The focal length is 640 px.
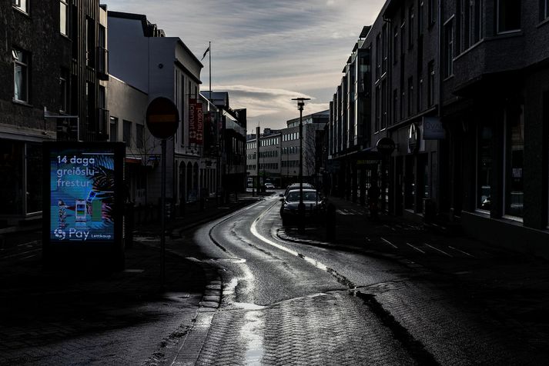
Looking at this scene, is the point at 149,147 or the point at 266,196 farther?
the point at 266,196

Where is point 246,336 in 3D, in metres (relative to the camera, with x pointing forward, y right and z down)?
(7.20, -0.32, 1.73)

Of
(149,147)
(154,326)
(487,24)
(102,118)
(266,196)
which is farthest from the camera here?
(266,196)

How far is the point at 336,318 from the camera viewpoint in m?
8.15

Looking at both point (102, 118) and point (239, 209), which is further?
point (239, 209)

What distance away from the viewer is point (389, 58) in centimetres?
3719

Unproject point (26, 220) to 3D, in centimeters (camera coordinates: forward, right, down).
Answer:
(2175, -846, 127)

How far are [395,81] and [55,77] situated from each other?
19102 mm

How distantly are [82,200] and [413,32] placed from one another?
23.3 m

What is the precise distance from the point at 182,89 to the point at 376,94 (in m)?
15.1

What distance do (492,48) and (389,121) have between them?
21.8 metres

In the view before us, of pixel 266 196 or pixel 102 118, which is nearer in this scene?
pixel 102 118

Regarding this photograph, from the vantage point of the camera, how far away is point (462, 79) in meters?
18.2

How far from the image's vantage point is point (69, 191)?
1149cm

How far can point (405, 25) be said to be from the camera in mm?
33125

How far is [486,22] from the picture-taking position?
16078 millimetres

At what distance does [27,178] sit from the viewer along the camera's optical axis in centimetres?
2205

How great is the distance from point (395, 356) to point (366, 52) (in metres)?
43.8

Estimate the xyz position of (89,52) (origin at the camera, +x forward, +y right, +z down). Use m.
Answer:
(30.59, -8.87, -6.27)

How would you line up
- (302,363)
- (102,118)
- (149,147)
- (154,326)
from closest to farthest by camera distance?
1. (302,363)
2. (154,326)
3. (102,118)
4. (149,147)

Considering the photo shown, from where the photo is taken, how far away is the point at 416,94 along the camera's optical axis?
2964 cm

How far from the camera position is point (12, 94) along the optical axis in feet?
67.9

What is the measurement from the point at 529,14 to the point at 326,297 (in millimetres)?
9291
